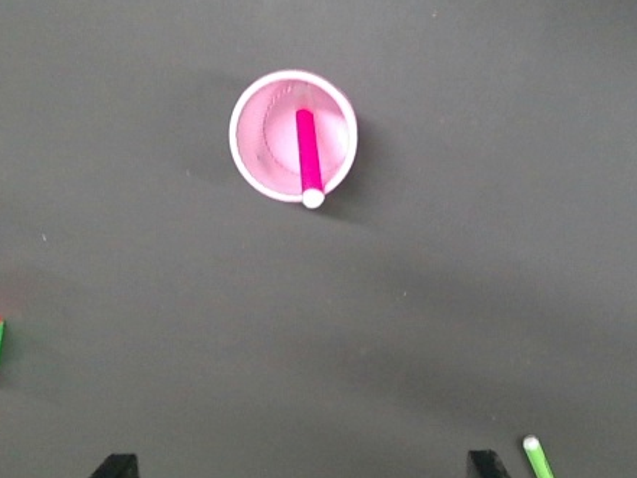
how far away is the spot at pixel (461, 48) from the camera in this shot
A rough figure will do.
Approximately 463 mm
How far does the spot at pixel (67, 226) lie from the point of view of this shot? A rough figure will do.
Approximately 542 mm
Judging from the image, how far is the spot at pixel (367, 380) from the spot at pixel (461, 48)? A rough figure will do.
Approximately 315 mm
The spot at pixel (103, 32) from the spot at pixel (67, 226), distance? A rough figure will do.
Approximately 179 mm
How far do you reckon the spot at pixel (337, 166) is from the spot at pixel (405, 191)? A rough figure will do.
Approximately 77 mm
